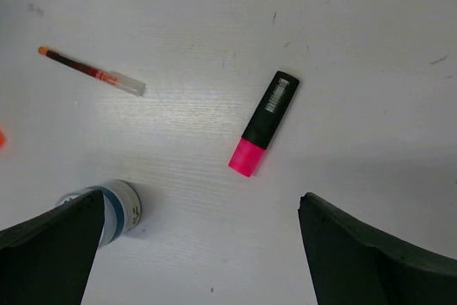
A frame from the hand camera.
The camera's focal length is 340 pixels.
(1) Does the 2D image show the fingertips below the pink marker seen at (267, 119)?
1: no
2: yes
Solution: 2
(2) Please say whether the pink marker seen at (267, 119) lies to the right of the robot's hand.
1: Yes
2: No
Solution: 1
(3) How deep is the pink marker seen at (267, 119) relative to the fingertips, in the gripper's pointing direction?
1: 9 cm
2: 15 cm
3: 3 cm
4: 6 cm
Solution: 2
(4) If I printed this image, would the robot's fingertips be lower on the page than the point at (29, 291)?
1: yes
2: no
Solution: 2
